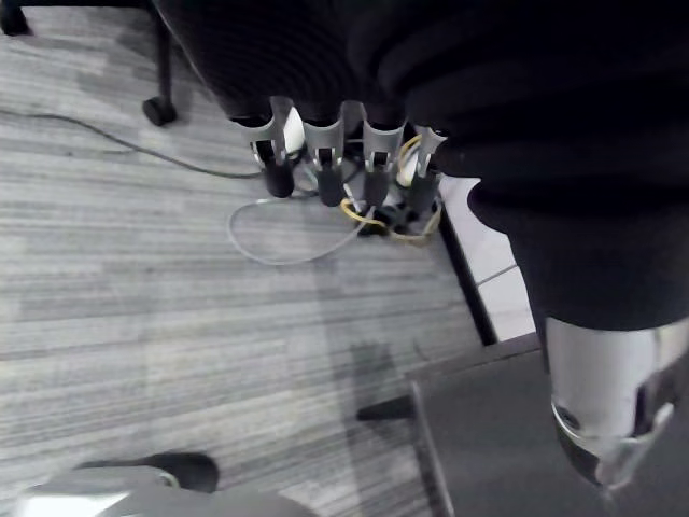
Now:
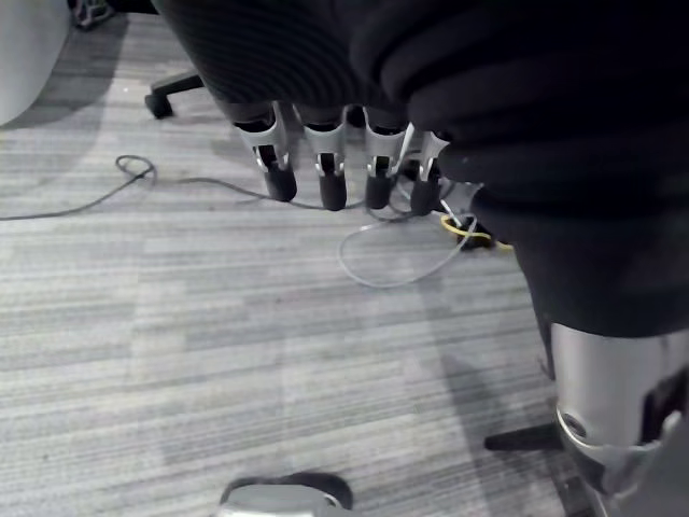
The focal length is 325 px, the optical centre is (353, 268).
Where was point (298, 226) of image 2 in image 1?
[183, 189]
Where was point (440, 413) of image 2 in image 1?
[320, 388]
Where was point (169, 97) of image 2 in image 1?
[25, 10]
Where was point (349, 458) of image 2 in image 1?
[219, 436]
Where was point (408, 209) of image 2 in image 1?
[311, 188]
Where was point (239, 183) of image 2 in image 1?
[109, 129]
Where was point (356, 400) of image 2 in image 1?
[233, 377]
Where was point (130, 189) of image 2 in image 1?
out of view
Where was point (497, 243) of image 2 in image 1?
[391, 232]
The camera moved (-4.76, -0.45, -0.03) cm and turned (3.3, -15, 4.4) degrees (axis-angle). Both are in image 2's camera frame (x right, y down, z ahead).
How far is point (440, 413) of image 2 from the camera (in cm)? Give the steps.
Match in image 1: (320, 388)
Lens distortion: small
Without the rotation = (320, 388) rotated by (-3.3, 15, -4.4) degrees = (416, 410)
Shift in x = 416 - 440 = -24 px
Pixels from centre = 416 - 353 = 63 px
Depth = (focal length * move right - pixels from centre * move ahead) / shift = (325 * (-4.76) - 63 * (-0.03)) / (-24) = (-1547 - (-1.89)) / (-24) = -1545.11 / (-24) = 64.4 cm
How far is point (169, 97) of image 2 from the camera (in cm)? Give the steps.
Match in image 1: (25, 10)
Lens distortion: too large to triangulate
Estimated depth ≈ 88.1 cm
